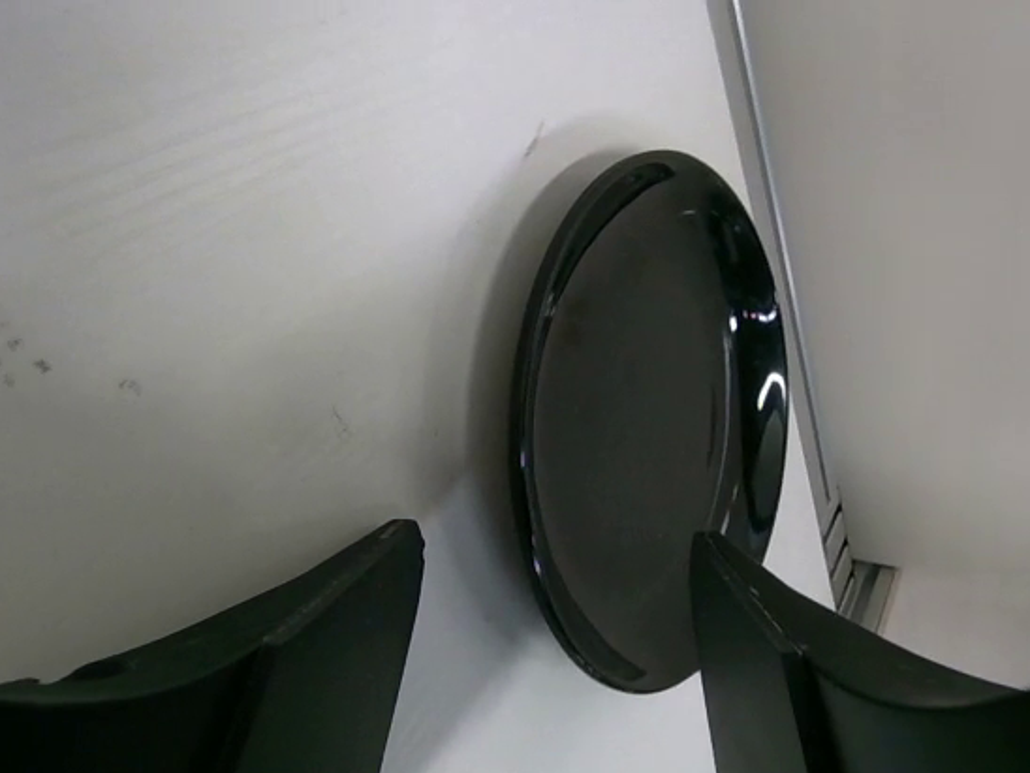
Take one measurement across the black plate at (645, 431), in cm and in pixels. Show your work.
Physical size ≈ 14.5 cm
Opposite edges: (650, 153), (650, 693)
Size in the image = 693 - 153 = 540 px
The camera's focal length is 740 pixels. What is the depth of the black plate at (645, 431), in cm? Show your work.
Distance = focal length × physical size / size in the image = 740 × 14.5 / 540 = 19.9 cm
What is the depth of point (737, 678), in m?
0.100
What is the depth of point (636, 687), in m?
0.201
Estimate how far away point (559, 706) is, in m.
0.196
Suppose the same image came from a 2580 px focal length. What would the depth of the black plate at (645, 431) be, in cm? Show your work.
Distance = focal length × physical size / size in the image = 2580 × 14.5 / 540 = 69.3 cm
